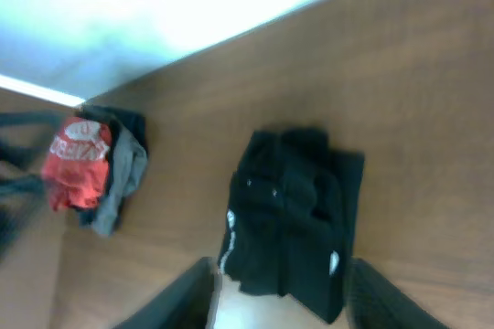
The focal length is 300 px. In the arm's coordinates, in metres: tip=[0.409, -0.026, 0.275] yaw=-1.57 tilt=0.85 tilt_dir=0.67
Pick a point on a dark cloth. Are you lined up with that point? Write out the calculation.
Dark cloth: pixel (296, 178)
Spot straight below the gripper: (433, 238)
Offset right in the picture ~ -0.135 m
Offset up in the picture ~ 0.070 m
Picture right, in the arm's axes = (cos(yaw), sin(yaw)) = (cos(-1.57), sin(-1.57)) = (0.001, -1.000)
Picture up, in the arm's axes = (-sin(yaw), cos(yaw)) = (1.000, 0.001)
Move = offset right * picture right + offset up * picture up = -0.135 * (0.001, -1.000) + 0.070 * (1.000, 0.001) = (0.070, 0.135) m
Target = tip + move = (0.409, -0.026) + (0.070, 0.135) = (0.479, 0.109) m
Length of the move = sqrt(0.070**2 + 0.135**2) = 0.152 m
Lined up (within 0.02 m)? 0.152 >= 0.02, so no
